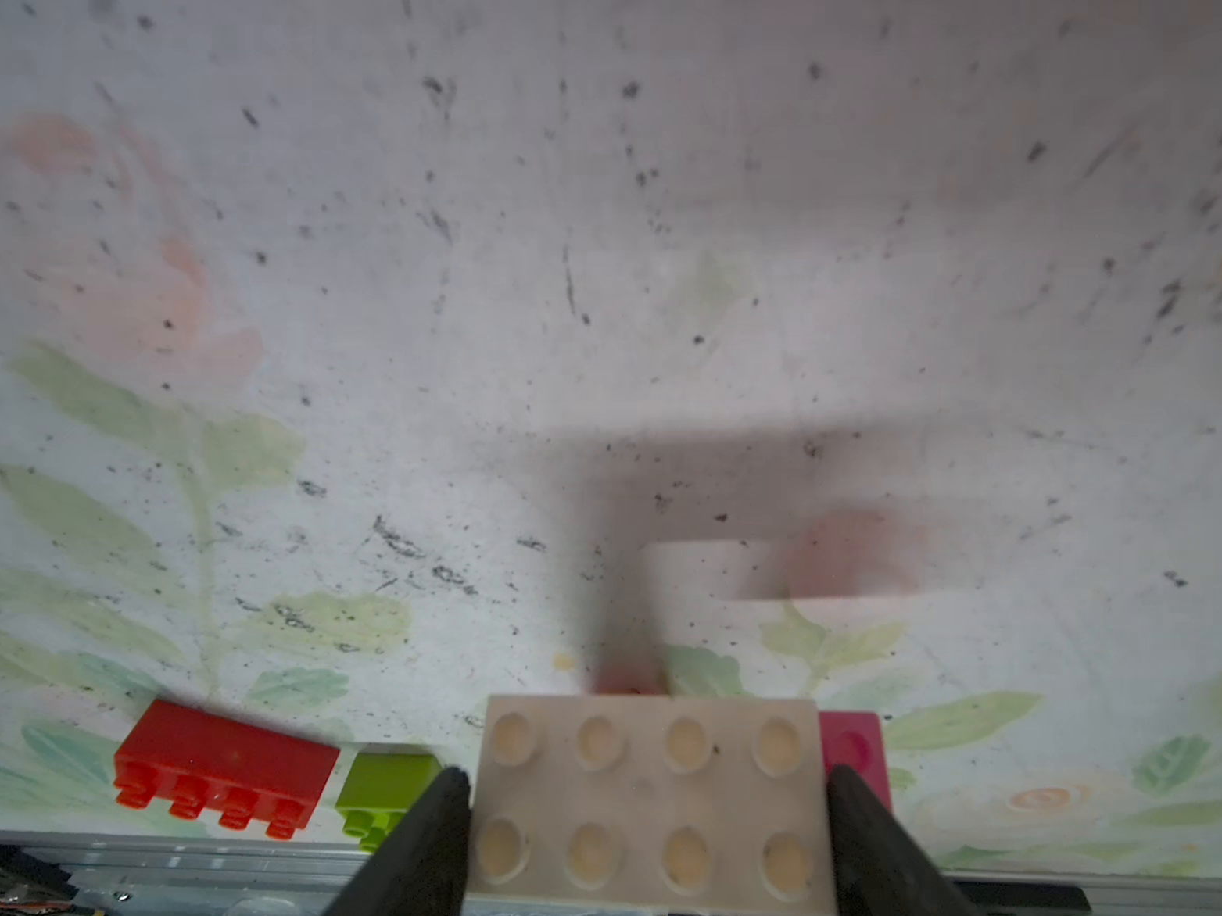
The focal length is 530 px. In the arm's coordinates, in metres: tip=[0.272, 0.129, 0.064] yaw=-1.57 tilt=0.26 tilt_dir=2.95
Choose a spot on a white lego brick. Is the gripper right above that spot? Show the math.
White lego brick: pixel (655, 803)
Going straight down, the gripper lands at: (662, 562)
Gap right in the picture ≈ 0.001 m
Gap up in the picture ≈ 0.013 m, after correcting for the viewing angle (in raw pixels, the point is below the landing spot)
Picture right, in the arm's axes = (cos(yaw), sin(yaw)) = (cos(-1.57), sin(-1.57)) = (0.001, -1.000)
Picture up, in the arm's axes = (-sin(yaw), cos(yaw)) = (1.000, 0.001)
Move = gap right × picture right + gap up × picture up = 0.001 × (0.001, -1.000) + 0.013 × (1.000, 0.001) = (0.013, -0.001) m
Goal = tip + move = (0.272, 0.129) + (0.013, -0.001) = (0.285, 0.128) m
Length of the move = √(0.013² + (-0.001)²) = 0.013 m
Lined up (within 0.02 m)? 0.013 < 0.02, so yes
